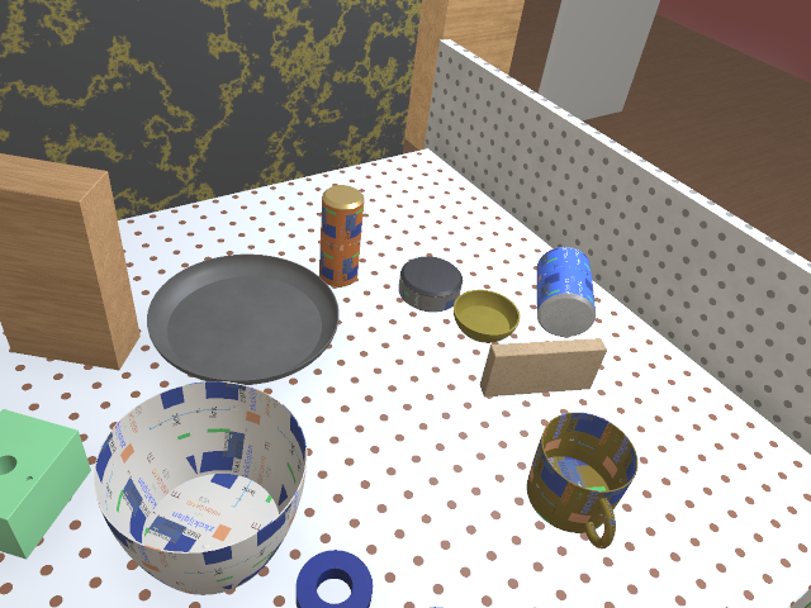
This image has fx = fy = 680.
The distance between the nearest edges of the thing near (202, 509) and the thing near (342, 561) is 3 centimetres.
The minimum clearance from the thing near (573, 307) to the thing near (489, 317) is 2 centimetres.
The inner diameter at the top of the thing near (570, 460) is 9 centimetres.
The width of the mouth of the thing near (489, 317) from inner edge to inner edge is 8 centimetres.
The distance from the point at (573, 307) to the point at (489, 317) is 11 centimetres.
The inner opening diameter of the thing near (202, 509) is 17 centimetres.
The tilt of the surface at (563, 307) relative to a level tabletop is 90 deg.
